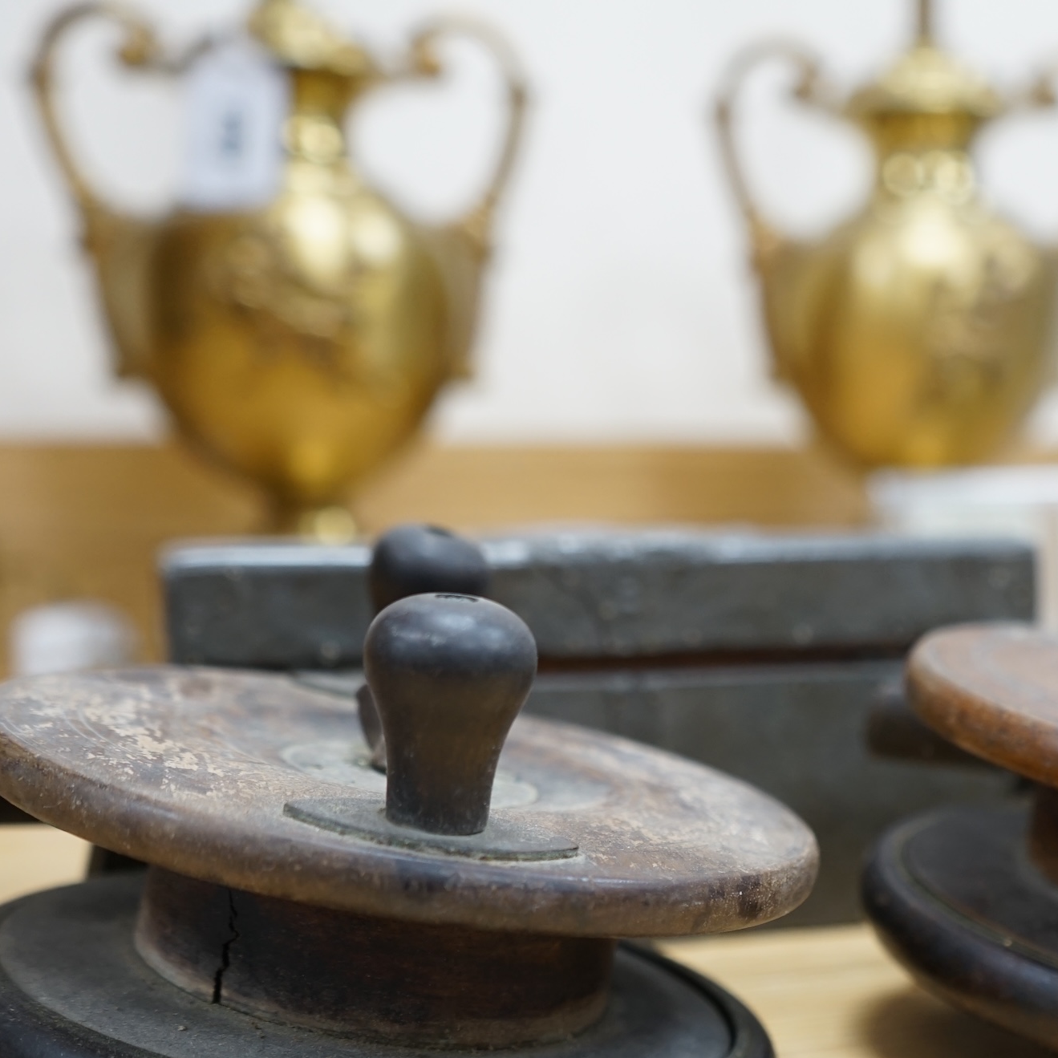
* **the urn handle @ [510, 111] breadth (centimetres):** 4
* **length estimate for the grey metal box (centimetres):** 17
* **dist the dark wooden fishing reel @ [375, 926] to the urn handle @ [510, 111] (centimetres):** 46
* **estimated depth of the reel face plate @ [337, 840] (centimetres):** 31
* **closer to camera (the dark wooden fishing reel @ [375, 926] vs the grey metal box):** dark wooden fishing reel
